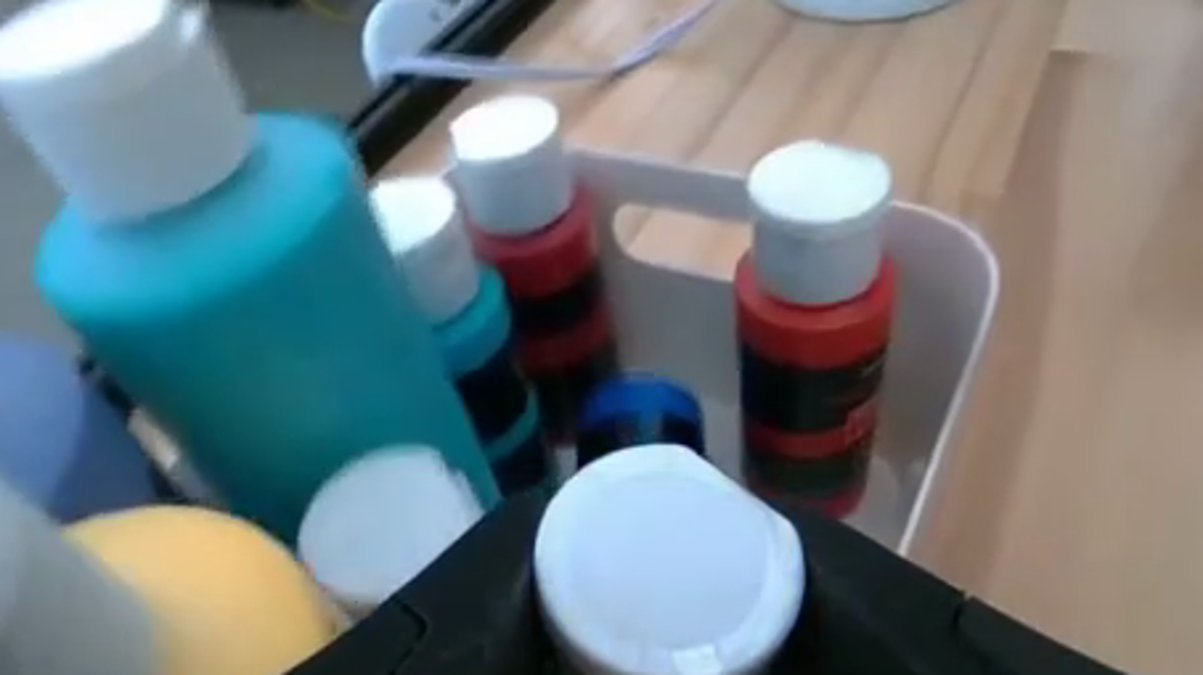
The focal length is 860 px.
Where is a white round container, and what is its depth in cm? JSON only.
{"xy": [666, 554], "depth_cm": 8.5}
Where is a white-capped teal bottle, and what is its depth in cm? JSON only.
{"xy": [213, 271], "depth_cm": 11.2}
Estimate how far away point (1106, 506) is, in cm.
21.8
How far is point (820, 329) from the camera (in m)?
0.162
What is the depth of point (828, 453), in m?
0.191
